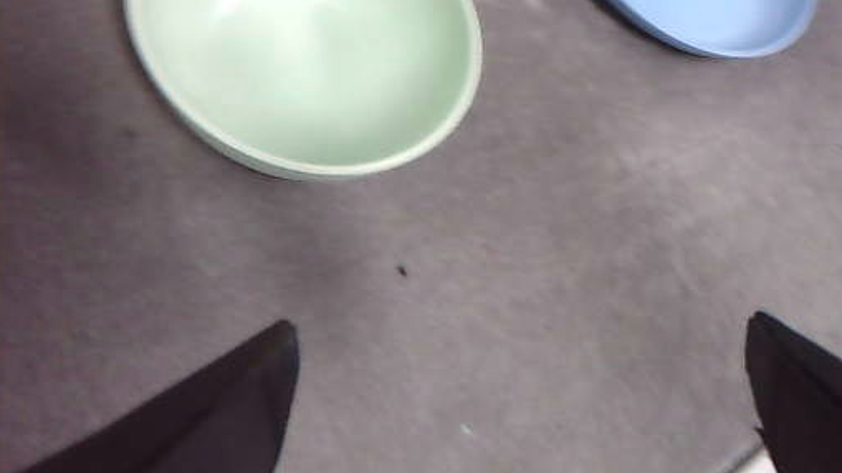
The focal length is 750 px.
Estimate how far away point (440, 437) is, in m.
0.318
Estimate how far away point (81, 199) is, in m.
0.293
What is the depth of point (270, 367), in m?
0.110
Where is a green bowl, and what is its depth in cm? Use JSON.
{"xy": [305, 25], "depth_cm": 35.5}
